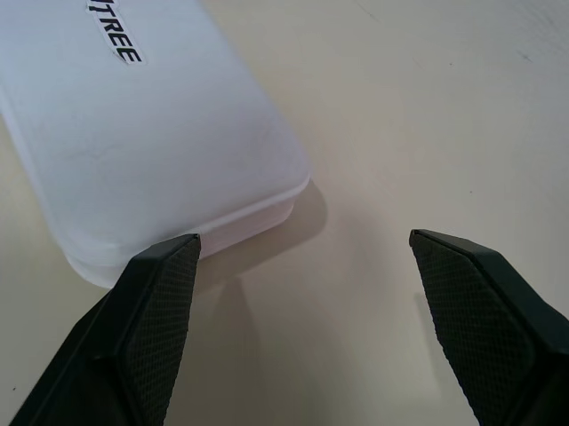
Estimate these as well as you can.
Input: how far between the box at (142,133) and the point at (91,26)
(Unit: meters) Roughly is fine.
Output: 0.05 meters
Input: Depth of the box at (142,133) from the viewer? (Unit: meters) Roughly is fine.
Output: 0.10 meters
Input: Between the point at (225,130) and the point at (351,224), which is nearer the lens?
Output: the point at (225,130)
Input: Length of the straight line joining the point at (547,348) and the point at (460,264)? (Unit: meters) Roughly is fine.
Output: 0.02 meters
